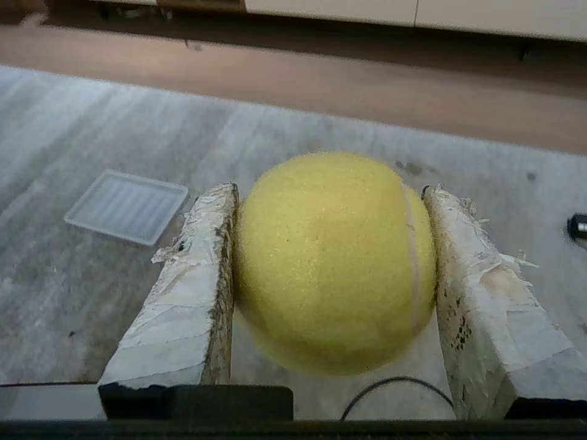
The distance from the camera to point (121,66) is 145.6 cm.
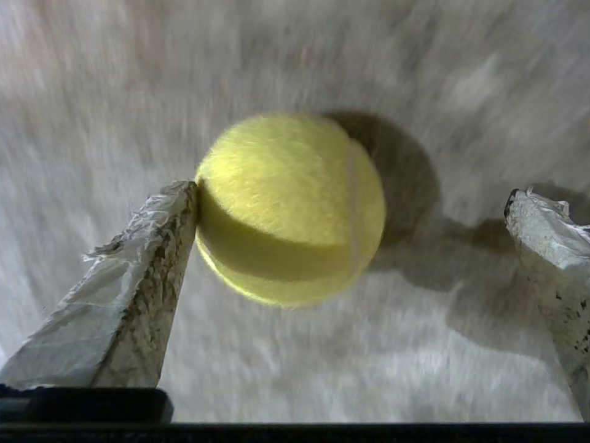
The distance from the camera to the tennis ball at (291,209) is 11.5 cm.
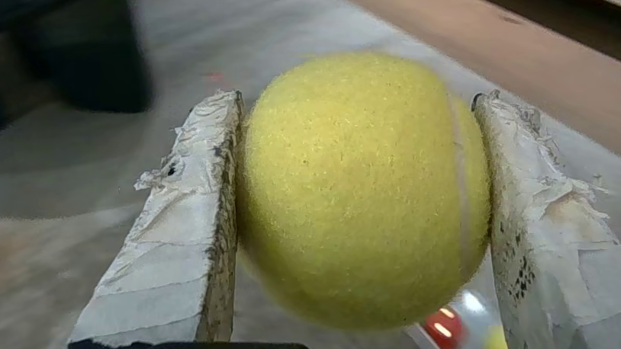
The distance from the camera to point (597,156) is 97.6 cm.
